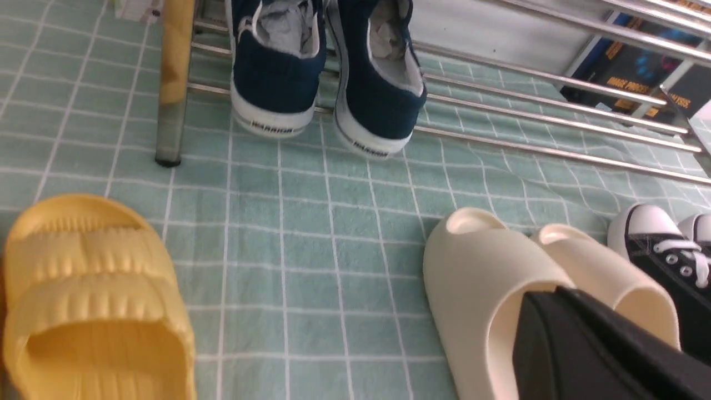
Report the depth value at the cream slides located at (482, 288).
Around 38 centimetres.
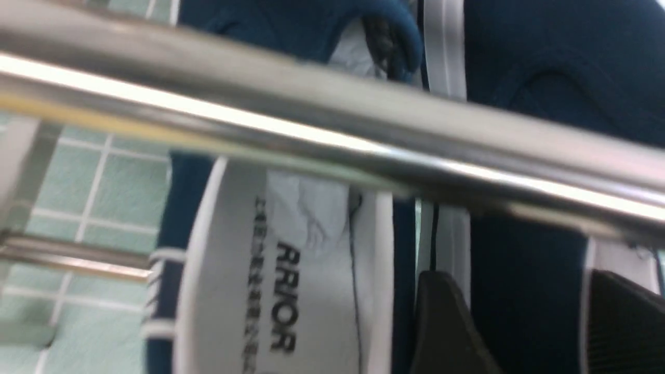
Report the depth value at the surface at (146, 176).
Around 26 centimetres.
